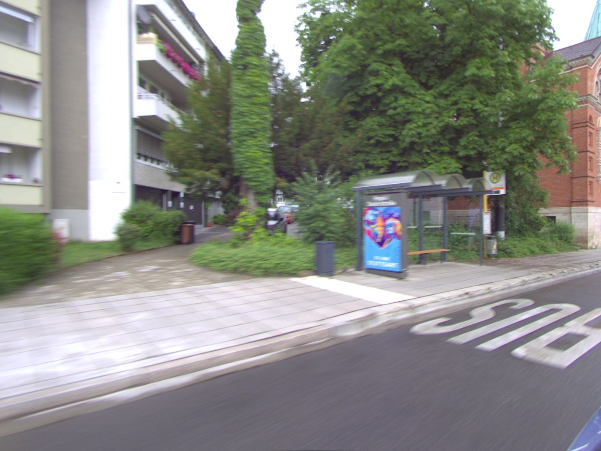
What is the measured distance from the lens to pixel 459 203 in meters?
28.4

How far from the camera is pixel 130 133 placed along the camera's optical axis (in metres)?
18.8

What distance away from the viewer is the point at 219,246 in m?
11.9

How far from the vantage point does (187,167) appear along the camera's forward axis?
1299cm

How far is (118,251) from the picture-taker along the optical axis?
13.6 meters

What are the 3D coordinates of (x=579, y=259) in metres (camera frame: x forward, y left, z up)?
(14.50, -11.16, -1.30)

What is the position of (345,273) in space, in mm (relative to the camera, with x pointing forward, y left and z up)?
(9800, -1191, -1214)

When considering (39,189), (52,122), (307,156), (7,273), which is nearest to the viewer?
(7,273)

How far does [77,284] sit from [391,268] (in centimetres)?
715

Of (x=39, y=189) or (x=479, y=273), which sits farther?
(x=39, y=189)

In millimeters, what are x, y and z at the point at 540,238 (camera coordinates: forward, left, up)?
(18365, -12091, -615)

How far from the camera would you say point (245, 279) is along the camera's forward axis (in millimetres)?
8757

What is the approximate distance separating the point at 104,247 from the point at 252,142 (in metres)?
7.50

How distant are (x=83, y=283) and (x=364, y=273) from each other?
6.51 metres

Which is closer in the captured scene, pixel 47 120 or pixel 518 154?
pixel 518 154

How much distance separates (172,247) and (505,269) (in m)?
12.7

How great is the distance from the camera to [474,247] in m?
14.5

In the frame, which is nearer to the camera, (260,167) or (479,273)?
(479,273)

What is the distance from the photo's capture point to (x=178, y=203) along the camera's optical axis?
80.9 ft

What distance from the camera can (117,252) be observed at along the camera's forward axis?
13119mm

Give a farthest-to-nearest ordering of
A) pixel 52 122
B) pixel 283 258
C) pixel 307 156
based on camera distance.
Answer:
pixel 52 122 > pixel 307 156 > pixel 283 258

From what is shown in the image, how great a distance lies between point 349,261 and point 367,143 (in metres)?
6.59

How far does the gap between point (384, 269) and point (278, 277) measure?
2822mm
